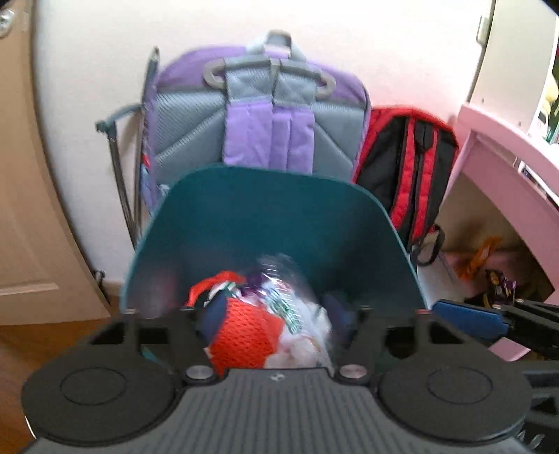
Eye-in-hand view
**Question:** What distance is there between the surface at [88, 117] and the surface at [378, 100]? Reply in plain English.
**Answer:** Around 60.3 centimetres.

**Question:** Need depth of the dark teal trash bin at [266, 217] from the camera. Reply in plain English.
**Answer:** 31.7 centimetres.

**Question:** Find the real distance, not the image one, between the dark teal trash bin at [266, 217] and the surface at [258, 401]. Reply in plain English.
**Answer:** Roughly 27.4 centimetres.

